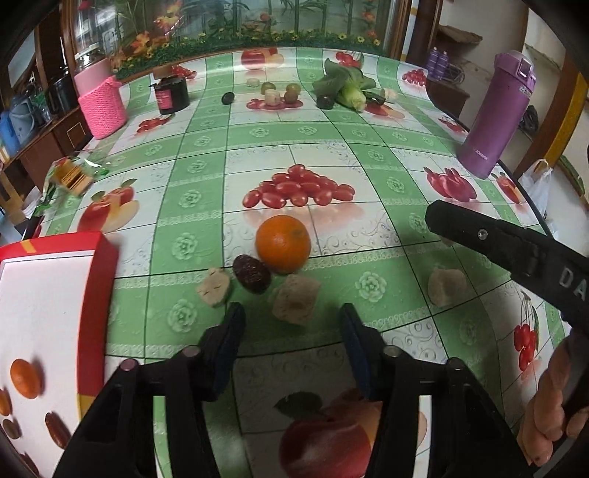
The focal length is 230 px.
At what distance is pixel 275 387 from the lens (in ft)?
0.347

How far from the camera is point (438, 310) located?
0.134m

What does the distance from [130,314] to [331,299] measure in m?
0.136

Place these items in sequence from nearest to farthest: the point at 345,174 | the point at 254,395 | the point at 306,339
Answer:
the point at 254,395 < the point at 306,339 < the point at 345,174

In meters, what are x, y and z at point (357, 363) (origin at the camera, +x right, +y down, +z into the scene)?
(0.027, 0.047, 0.082)

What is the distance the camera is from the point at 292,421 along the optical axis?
95 mm

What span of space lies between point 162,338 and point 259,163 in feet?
0.560

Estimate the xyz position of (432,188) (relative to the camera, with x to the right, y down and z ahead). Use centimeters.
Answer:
(15.4, -6.6, 20.8)

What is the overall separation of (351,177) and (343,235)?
0.071m

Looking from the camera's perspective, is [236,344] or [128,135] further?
[128,135]

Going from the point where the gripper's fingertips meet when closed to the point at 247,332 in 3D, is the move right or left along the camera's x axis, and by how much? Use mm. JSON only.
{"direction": "left", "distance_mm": 26}

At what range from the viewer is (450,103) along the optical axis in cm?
97.0

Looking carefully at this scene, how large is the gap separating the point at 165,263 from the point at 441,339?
0.201 meters

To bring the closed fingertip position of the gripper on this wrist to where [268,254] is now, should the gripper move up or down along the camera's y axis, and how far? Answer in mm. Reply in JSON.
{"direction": "up", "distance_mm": 31}

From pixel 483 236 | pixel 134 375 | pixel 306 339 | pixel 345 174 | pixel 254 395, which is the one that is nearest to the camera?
pixel 134 375

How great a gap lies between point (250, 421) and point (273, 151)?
9.01 inches

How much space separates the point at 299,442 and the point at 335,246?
130 millimetres

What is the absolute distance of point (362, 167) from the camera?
0.212 metres

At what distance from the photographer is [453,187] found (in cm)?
21.6

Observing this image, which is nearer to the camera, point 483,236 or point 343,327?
point 483,236

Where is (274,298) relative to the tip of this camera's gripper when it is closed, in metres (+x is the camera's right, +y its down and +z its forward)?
(-0.011, -0.004, 0.006)

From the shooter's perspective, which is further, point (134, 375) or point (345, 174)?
point (345, 174)

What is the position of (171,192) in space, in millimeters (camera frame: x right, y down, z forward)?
(-110, -51, 182)

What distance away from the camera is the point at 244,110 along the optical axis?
10.97 inches

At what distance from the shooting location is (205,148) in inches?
8.67

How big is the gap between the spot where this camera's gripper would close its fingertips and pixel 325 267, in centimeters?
3.7

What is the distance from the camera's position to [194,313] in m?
0.127
